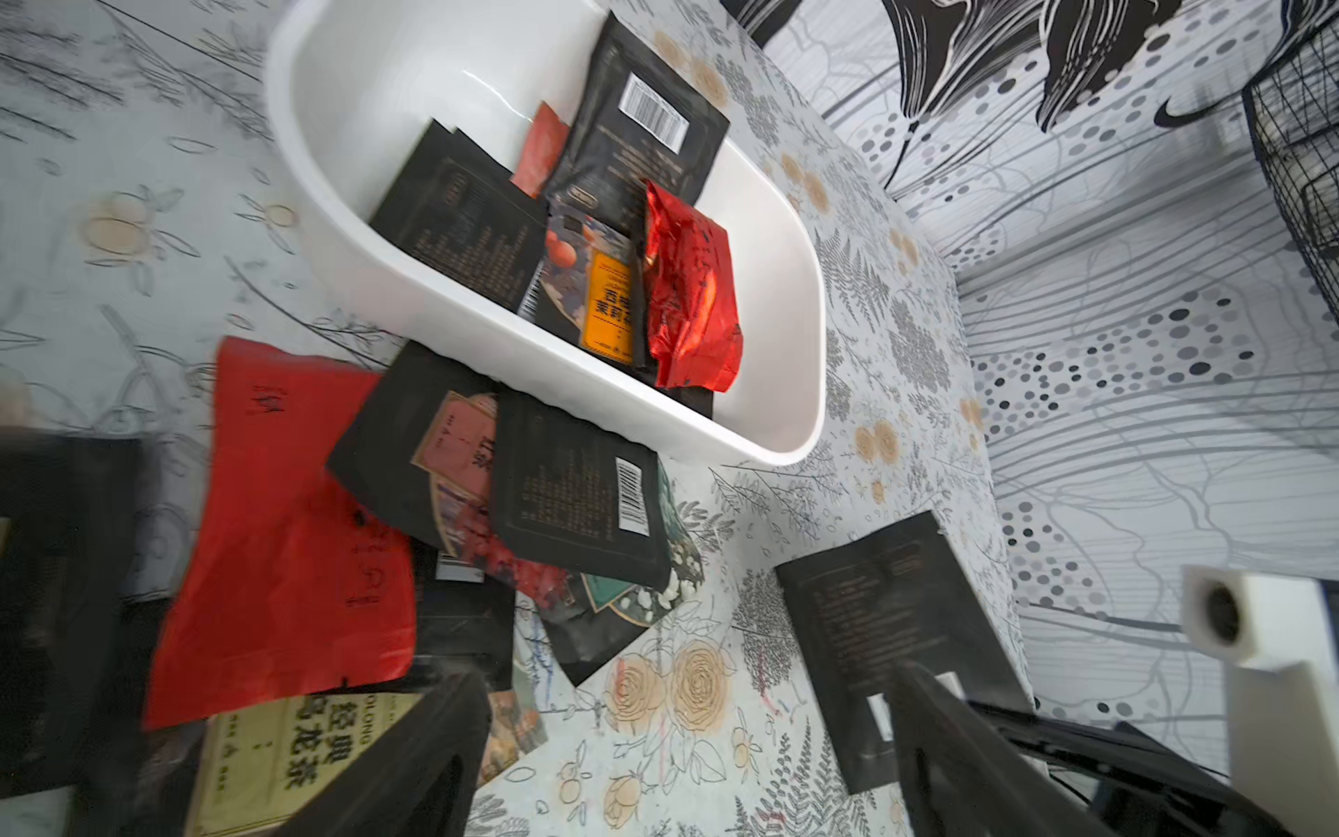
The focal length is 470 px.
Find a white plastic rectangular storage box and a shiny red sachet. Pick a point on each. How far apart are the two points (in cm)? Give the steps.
White plastic rectangular storage box: at (374, 68), depth ≈ 17.7 cm
Shiny red sachet: at (694, 338), depth ≈ 21.4 cm
Difference across the image ≈ 15.2 cm
Depth difference = 21.4 - 17.7 = 3.7 cm
Distance = sqrt(difference across the image^2 + depth difference^2) = sqrt(15.2^2 + 3.7^2) = 15.6 cm
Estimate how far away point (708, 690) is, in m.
0.242
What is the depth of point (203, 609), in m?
0.116
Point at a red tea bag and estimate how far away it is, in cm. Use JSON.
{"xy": [546, 137], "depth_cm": 23.8}
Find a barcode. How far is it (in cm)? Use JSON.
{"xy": [644, 106], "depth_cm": 22.8}
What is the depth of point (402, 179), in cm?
18.1
